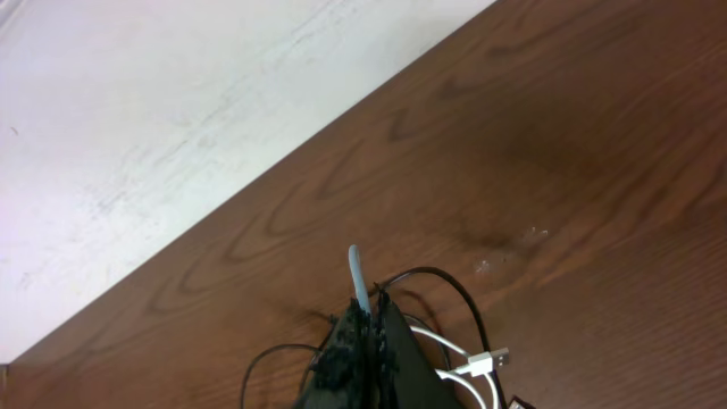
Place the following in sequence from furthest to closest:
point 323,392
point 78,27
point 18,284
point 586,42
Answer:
1. point 18,284
2. point 586,42
3. point 78,27
4. point 323,392

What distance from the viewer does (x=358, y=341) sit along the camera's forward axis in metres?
0.077

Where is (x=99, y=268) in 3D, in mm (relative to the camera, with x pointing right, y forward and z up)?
(-487, 682, -123)

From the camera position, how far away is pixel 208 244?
635 millimetres

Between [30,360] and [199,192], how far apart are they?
0.621 metres

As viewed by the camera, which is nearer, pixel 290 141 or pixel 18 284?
pixel 290 141

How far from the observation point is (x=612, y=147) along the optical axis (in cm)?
37.1

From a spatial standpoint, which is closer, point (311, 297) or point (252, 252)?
point (311, 297)

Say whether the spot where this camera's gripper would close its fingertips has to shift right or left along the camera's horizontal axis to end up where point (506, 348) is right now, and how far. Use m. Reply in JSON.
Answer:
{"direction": "right", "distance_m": 0.144}

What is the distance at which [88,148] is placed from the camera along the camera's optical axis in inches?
18.74

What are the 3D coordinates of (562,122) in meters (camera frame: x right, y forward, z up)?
(0.224, 0.404, 0.089)

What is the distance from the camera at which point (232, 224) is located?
619mm

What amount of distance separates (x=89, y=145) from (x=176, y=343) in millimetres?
330

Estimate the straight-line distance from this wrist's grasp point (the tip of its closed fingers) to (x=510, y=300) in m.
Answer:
0.323

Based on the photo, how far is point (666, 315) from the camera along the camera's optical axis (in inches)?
12.15

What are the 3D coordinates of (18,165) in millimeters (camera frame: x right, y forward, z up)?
(-434, 463, 48)

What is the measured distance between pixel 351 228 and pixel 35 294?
2.091 feet

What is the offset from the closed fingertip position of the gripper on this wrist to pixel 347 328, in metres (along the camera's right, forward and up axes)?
(-0.003, -0.011, 0.006)

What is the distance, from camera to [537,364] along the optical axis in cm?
34.3

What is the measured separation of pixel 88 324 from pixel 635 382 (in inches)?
35.46

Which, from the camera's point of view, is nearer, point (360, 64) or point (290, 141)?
point (360, 64)

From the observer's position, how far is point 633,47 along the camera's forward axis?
393mm

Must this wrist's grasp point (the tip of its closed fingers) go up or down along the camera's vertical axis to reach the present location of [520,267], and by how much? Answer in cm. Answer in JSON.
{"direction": "down", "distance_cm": 3.2}

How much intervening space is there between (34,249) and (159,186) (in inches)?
9.29

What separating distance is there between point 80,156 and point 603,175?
62.6 centimetres

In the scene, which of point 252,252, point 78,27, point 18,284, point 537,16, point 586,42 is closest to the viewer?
point 78,27

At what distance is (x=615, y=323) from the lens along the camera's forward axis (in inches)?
12.75
